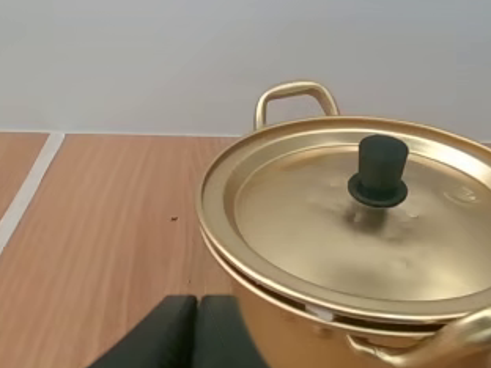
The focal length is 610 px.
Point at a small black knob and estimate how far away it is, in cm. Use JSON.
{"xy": [375, 186], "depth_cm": 27.9}
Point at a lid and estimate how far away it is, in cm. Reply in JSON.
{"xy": [378, 219], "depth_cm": 27.2}
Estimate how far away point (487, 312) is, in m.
0.204
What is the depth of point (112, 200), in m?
0.415
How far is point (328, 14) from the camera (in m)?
0.449
